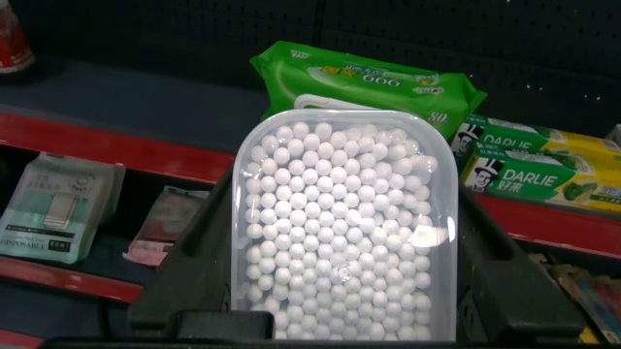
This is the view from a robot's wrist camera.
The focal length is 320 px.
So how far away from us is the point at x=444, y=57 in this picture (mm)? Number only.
547
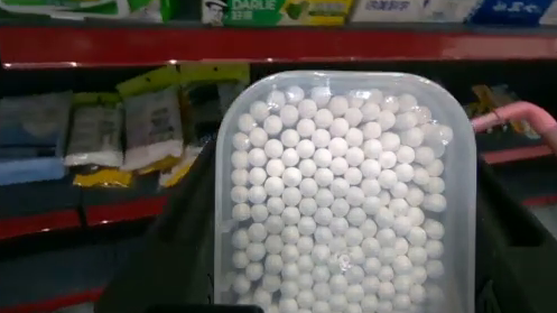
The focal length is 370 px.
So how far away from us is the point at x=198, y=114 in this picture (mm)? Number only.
757
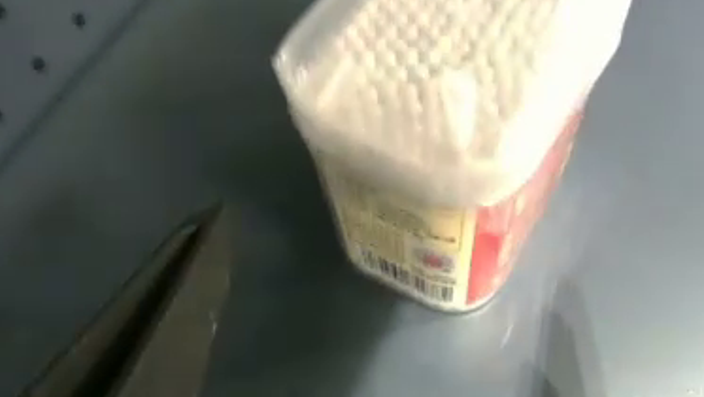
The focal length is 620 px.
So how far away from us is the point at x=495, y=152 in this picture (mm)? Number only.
123
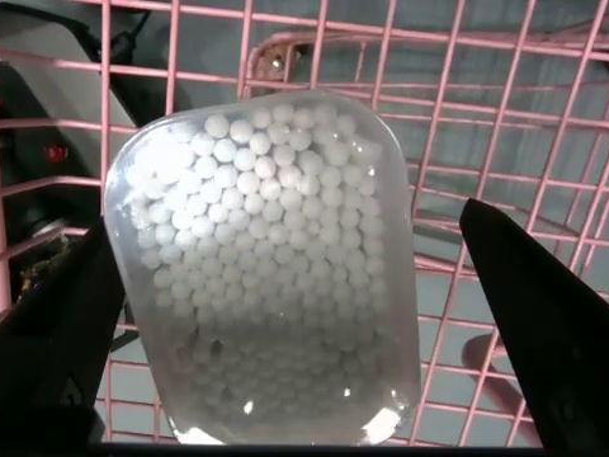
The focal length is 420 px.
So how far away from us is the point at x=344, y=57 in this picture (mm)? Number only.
682
